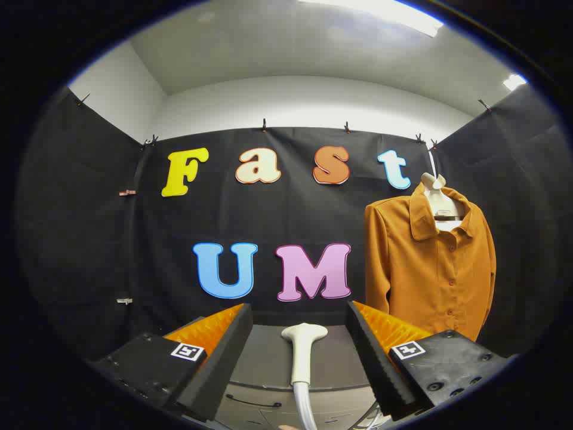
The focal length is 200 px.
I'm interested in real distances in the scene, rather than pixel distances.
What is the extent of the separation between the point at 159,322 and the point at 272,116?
1682 mm

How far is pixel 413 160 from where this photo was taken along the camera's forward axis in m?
1.01

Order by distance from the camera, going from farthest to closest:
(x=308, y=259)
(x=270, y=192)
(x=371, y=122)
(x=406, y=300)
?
(x=371, y=122) > (x=270, y=192) > (x=308, y=259) > (x=406, y=300)

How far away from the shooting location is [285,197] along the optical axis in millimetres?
965

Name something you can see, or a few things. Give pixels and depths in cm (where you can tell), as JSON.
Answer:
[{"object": "white hanger", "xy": [439, 200]}, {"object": "drawer handle", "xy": [251, 403]}, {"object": "orange-brown buttoned shirt", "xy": [428, 263], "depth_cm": 35.3}]

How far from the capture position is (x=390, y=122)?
1130 millimetres

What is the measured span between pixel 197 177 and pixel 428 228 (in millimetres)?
1075

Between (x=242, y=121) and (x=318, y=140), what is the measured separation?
1.750 feet

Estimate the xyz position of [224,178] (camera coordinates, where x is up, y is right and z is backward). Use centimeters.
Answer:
(22.6, -33.5, -99.6)

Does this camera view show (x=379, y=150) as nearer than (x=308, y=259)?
No

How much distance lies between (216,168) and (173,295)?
0.85 metres

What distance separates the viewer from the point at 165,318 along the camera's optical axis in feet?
2.80

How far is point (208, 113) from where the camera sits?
119.3 cm

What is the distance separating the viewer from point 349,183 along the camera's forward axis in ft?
3.17

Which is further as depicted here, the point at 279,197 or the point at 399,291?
the point at 279,197

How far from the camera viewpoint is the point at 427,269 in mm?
350

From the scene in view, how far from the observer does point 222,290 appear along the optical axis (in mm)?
878

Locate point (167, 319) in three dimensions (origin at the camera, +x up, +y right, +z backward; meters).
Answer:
(-0.701, -0.739, -0.852)
